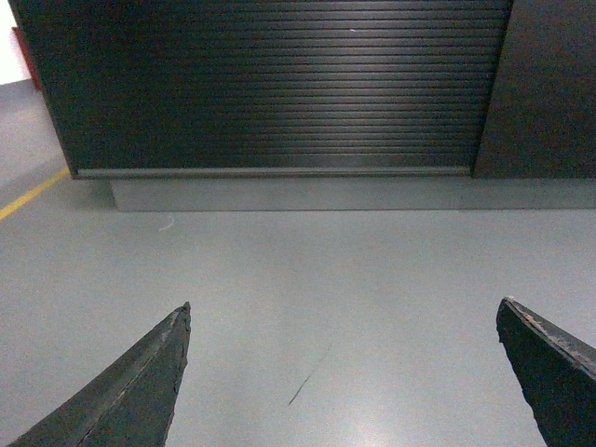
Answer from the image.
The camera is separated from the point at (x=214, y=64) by 1.060 metres.
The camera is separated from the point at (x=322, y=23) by 1.003 metres.
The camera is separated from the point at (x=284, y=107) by 1.121 metres.
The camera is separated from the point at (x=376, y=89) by 1.088 metres.
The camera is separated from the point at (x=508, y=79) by 1.049 metres.
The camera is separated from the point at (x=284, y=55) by 1.044 metres.
